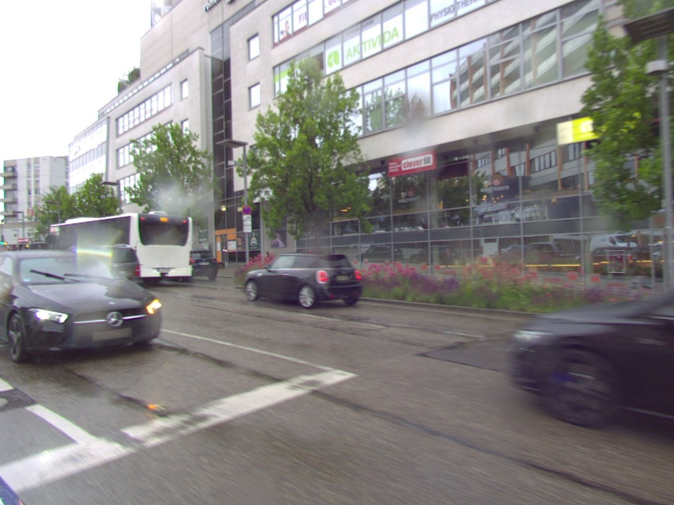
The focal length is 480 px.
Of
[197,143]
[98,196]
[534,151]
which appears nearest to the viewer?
[534,151]

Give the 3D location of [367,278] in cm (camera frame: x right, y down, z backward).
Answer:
(77, 64, -1194)

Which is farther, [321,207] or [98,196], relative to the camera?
[98,196]

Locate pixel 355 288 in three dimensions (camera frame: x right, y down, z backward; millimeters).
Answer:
(471, 850, -11755)

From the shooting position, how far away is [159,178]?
3422 centimetres

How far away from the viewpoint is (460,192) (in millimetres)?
33334

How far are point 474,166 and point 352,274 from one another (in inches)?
553

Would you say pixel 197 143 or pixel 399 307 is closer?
pixel 399 307

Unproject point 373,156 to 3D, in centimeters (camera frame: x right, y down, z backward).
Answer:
(203, -509, -2608)

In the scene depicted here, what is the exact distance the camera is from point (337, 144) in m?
22.9

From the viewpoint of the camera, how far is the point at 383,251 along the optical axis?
29646mm

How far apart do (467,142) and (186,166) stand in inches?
875

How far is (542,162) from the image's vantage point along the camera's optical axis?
2112 centimetres

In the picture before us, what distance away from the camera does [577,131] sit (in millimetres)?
18026

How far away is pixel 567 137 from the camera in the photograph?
18328mm

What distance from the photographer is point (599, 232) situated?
19341mm

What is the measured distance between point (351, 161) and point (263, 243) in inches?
503

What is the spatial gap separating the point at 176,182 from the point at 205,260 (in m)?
15.6

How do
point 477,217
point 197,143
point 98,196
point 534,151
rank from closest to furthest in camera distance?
point 534,151
point 477,217
point 197,143
point 98,196

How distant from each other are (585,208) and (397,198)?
14.2 m

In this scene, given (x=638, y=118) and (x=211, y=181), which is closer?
(x=638, y=118)

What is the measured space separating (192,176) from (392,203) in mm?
17590

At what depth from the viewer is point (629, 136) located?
14.2m
